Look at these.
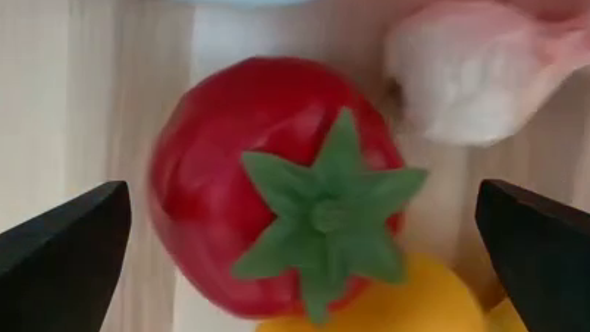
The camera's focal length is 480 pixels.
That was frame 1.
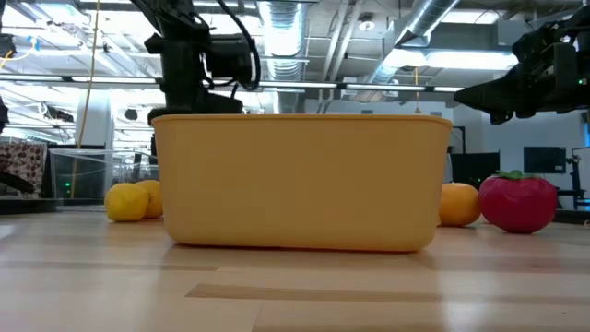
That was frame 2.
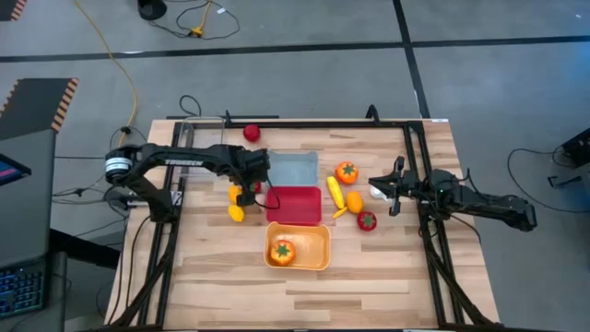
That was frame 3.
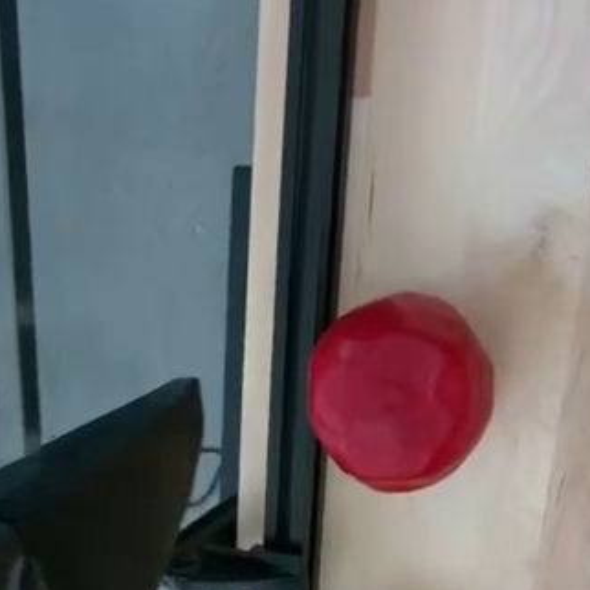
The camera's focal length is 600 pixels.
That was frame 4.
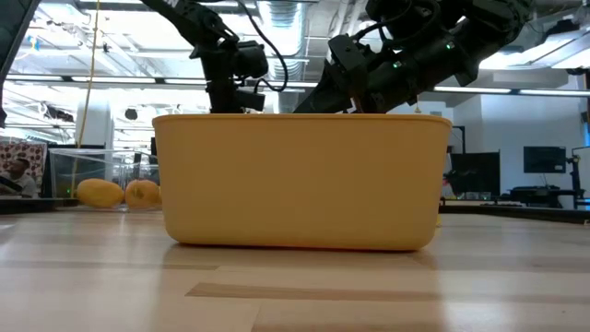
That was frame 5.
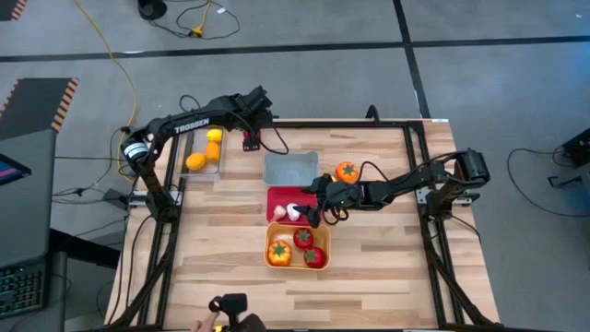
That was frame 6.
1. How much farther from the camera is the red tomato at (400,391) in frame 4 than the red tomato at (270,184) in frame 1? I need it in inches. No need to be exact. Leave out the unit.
3
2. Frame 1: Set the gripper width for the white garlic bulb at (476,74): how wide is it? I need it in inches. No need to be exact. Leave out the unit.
2
